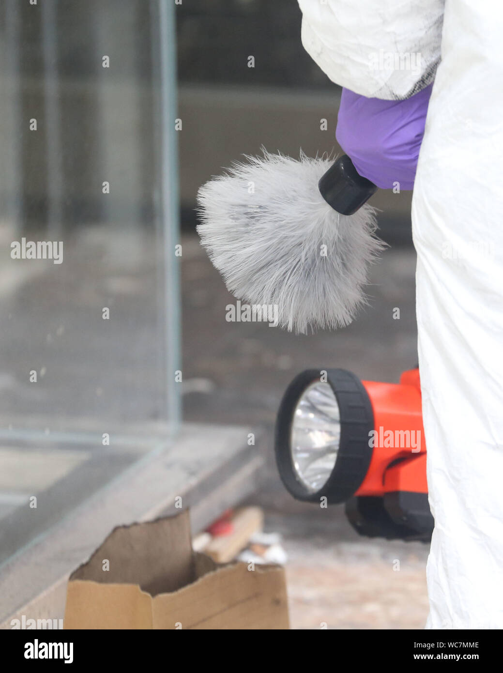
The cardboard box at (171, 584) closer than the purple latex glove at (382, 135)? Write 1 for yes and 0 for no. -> 0
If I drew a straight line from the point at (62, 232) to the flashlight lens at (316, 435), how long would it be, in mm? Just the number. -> 616
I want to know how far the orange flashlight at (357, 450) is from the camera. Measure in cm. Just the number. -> 102.7
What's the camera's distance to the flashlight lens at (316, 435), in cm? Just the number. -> 111.3
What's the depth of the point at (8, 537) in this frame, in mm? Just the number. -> 1330
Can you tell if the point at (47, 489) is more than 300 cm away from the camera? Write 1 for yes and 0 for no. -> 0
